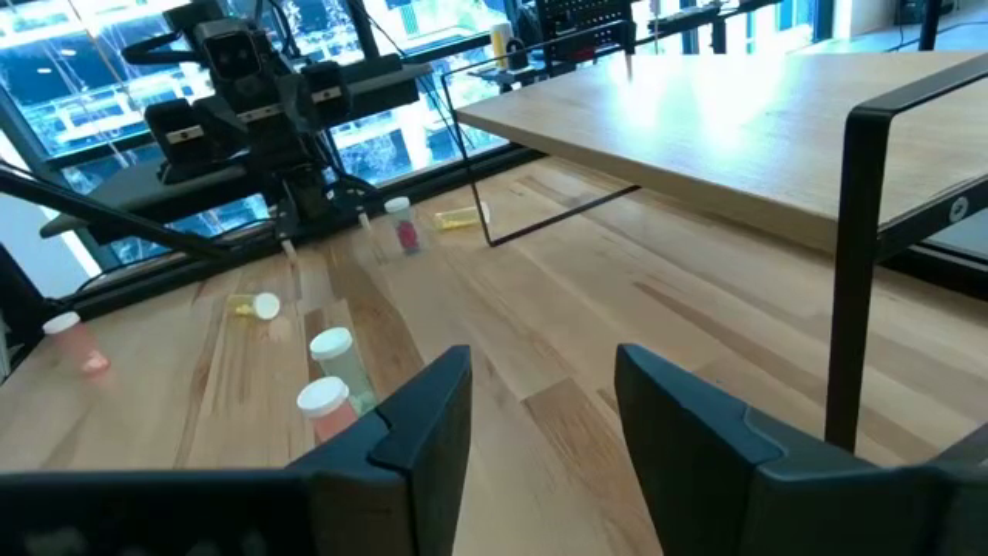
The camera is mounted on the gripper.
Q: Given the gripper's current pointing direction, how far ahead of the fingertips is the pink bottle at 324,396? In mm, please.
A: 137 mm in the pointing direction.
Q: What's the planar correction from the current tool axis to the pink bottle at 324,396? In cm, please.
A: Move the gripper 10.9 cm left and 10.0 cm down.
